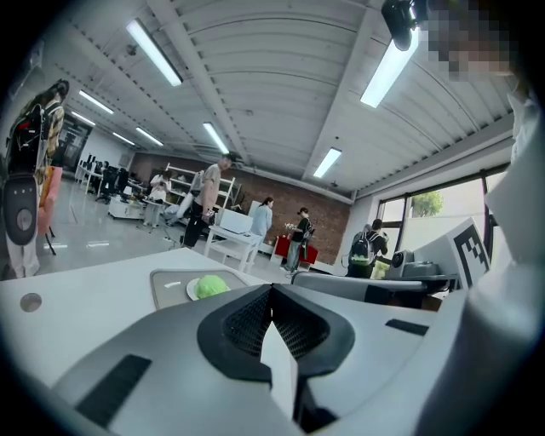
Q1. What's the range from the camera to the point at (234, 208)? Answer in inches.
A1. 147.5 in

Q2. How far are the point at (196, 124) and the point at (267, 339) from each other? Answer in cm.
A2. 415.0 cm

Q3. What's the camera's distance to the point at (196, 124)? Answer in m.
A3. 2.630 m

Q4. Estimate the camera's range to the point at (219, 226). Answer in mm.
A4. 1668 mm

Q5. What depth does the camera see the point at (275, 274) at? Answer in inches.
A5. 105.6 in

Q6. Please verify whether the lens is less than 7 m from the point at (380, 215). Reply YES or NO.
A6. YES

